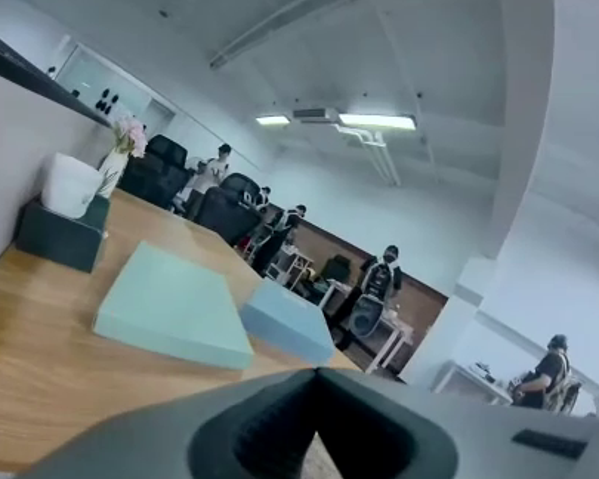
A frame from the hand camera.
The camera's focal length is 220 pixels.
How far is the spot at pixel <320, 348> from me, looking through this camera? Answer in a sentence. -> Measured from the camera, the spot at pixel <320, 348> is 0.48 m away.
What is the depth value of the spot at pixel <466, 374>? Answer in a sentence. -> The distance from the camera to the spot at pixel <466, 374> is 1.92 m.
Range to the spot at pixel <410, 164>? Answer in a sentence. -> The photo places the spot at pixel <410, 164> at a depth of 3.62 m.
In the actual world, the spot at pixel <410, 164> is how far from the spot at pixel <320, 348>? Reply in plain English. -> Straight-line distance, the spot at pixel <410, 164> to the spot at pixel <320, 348>: 4.01 m.
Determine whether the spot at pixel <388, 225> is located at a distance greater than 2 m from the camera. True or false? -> True
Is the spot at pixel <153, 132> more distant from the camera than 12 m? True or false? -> False
